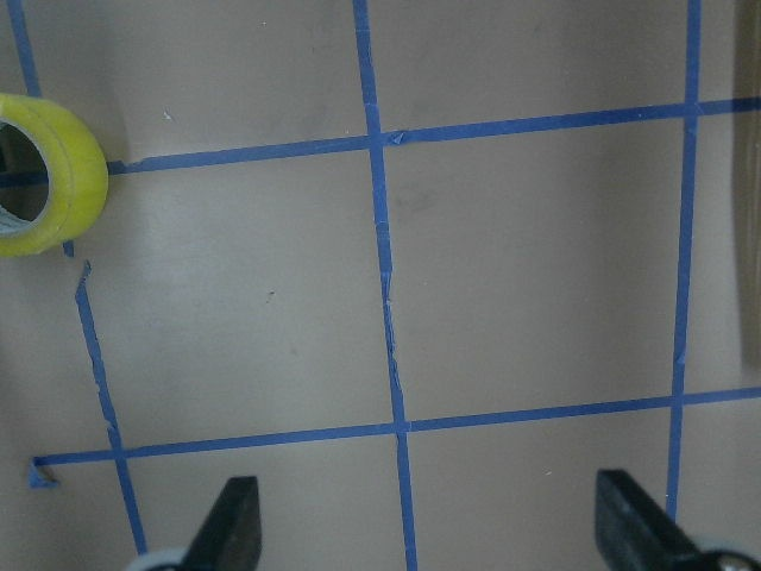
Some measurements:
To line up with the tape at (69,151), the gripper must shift left.
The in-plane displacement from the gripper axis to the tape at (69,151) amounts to 23 cm left and 12 cm up.
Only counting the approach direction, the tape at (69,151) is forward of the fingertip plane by 23 cm.
